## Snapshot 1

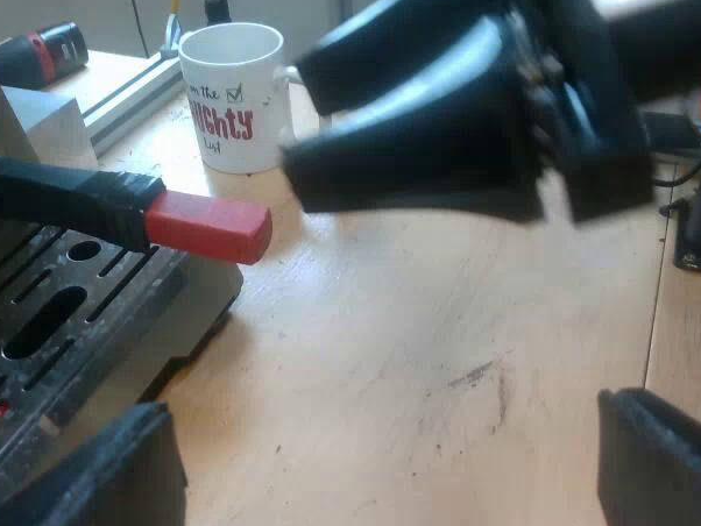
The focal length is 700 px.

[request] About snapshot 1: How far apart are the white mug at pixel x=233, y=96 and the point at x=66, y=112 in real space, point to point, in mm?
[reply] 117 millimeters.
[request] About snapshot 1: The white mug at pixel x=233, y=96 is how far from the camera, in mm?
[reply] 535 millimeters.
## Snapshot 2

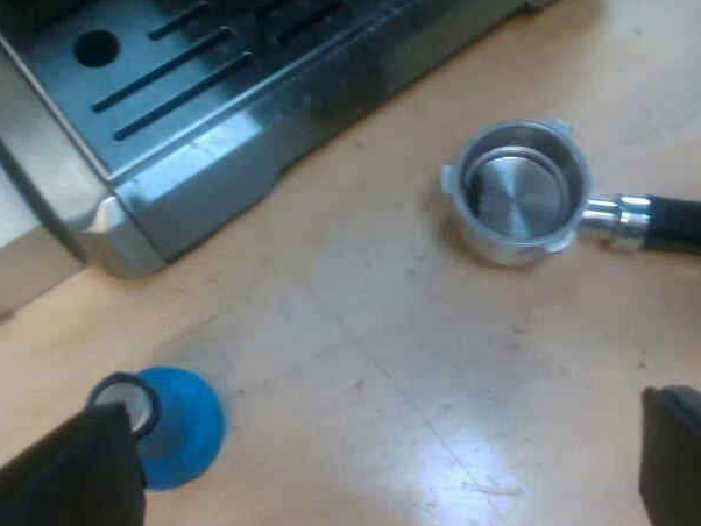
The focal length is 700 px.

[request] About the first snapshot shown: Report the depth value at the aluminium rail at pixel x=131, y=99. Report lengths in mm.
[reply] 636 millimeters.
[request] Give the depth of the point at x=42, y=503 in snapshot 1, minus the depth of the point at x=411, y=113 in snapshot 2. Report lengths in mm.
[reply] -271 millimeters.
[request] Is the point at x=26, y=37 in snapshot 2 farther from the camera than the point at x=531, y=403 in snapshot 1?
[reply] No.
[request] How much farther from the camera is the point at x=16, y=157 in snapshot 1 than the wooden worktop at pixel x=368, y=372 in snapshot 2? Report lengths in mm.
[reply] 125 millimeters.
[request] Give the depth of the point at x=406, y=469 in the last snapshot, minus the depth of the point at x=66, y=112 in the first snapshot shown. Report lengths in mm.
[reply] -214 millimeters.
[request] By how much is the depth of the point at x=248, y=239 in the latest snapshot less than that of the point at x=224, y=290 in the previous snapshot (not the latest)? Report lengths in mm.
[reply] 101 millimeters.
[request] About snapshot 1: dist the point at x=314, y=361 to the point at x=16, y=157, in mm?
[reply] 218 millimeters.
